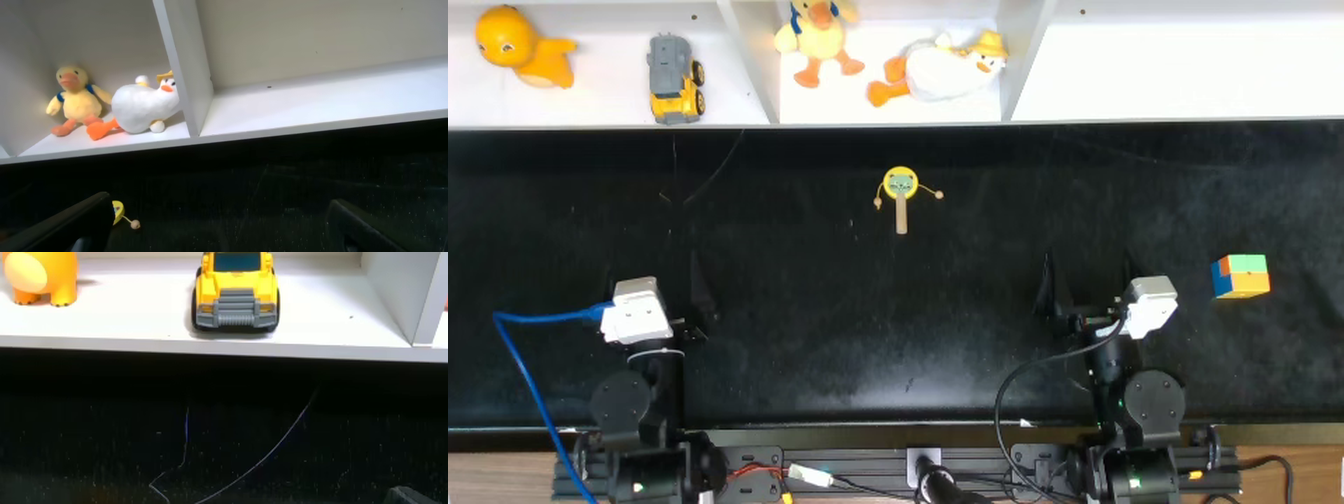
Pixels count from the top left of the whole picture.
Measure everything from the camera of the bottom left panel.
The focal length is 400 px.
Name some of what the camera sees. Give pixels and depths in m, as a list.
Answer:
- yellow truck (237, 274): 0.279 m

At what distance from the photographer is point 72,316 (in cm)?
33.3

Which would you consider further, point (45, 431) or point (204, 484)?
point (45, 431)

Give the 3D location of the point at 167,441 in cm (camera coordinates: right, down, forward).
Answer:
(-4.8, 5.4, 33.7)

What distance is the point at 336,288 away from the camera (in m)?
0.38

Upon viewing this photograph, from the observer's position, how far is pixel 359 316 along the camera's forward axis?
33.3cm

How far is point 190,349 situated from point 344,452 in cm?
14.6

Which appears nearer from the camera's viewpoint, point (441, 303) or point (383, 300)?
point (441, 303)

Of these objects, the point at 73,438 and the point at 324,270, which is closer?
the point at 73,438

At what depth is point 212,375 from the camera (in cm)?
42.3

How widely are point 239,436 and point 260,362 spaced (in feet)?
0.40

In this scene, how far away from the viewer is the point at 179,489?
293 mm

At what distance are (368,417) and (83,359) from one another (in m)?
0.30

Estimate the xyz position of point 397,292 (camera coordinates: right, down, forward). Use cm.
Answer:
(12.8, -6.4, 32.5)

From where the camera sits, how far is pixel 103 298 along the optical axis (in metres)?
0.36

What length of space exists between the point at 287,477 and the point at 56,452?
18.7 centimetres

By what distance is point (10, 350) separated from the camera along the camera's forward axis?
1.522 ft

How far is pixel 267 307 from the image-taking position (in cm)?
28.0
